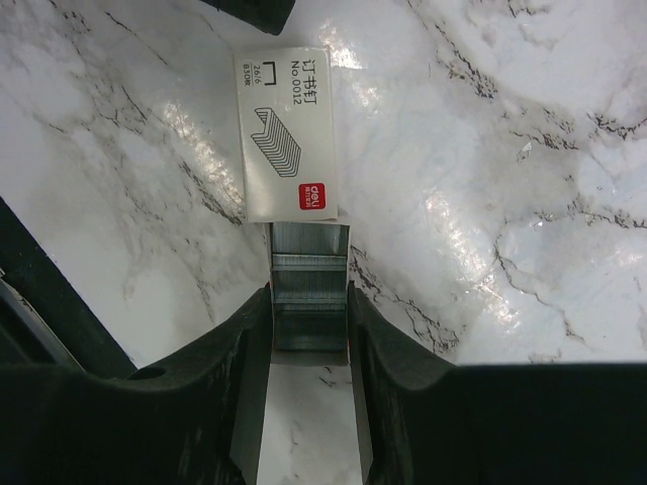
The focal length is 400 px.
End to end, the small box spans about 0.053m.
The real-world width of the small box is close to 0.029m.
